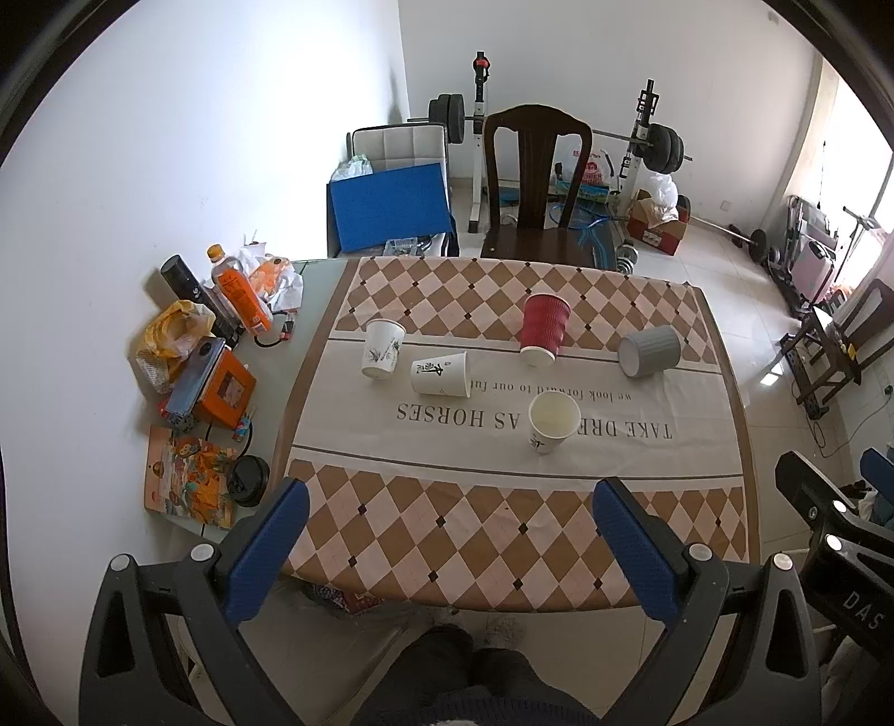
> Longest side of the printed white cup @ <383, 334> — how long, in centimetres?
About 10.2 cm
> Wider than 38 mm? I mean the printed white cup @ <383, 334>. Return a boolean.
True
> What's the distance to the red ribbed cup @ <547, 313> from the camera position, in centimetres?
About 56.7 cm
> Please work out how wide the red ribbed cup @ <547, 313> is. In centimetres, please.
About 7.3 cm
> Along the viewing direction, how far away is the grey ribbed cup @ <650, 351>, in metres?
About 0.518 m
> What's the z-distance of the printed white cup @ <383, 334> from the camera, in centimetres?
About 57.4 cm
